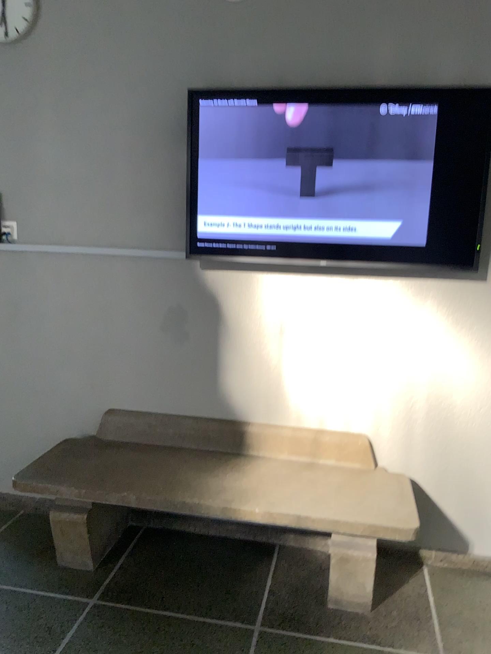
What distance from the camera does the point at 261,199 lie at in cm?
240

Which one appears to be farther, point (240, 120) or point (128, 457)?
point (128, 457)

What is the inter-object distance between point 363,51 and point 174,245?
3.84 ft

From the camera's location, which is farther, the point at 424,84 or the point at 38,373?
the point at 38,373

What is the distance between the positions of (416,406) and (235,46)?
5.88 ft

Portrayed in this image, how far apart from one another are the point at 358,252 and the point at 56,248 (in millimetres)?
1470

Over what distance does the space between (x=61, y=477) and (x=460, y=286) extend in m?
1.91

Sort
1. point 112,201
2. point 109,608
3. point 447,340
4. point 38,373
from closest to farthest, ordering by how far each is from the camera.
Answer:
point 109,608
point 447,340
point 112,201
point 38,373

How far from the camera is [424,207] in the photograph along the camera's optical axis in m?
2.27

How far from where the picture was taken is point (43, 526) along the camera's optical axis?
2770mm

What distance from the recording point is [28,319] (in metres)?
2.81

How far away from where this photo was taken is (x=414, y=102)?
2.22 metres

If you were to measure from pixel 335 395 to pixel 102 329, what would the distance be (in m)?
1.19

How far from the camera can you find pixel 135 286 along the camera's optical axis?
267 cm

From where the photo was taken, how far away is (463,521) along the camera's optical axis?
256cm

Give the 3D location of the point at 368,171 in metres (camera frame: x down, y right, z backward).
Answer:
(-0.64, 0.51, -2.29)

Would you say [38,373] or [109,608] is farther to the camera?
[38,373]

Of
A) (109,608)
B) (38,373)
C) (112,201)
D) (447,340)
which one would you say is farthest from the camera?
(38,373)

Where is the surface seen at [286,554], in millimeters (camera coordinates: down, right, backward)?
(1085, 188, -2594)

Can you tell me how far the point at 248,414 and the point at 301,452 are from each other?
1.04 feet

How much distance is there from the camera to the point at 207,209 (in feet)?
8.05

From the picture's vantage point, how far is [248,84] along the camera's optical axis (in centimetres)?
240

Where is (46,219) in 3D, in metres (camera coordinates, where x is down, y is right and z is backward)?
(-0.52, -0.99, -2.71)
